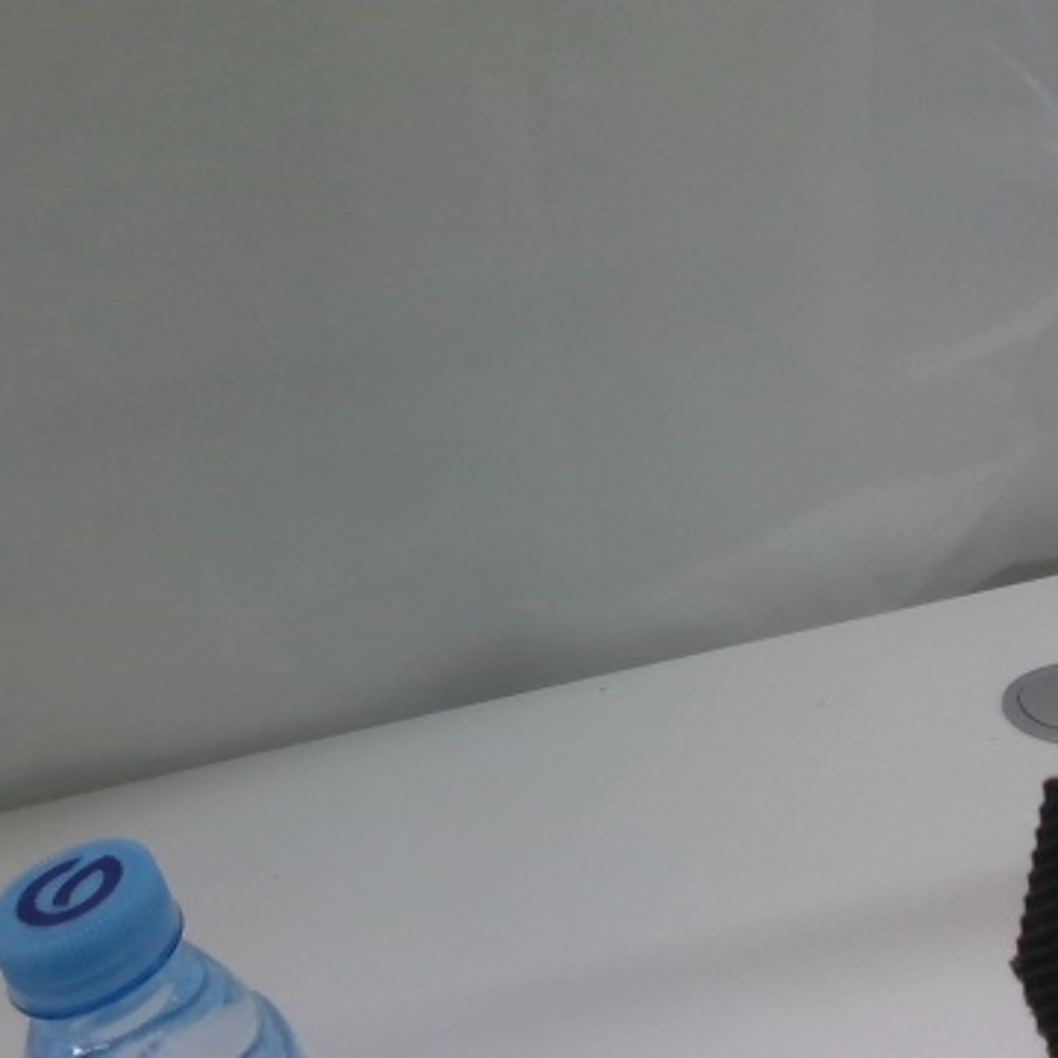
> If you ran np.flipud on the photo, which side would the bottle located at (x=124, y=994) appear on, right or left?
left
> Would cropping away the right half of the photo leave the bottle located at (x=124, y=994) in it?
yes
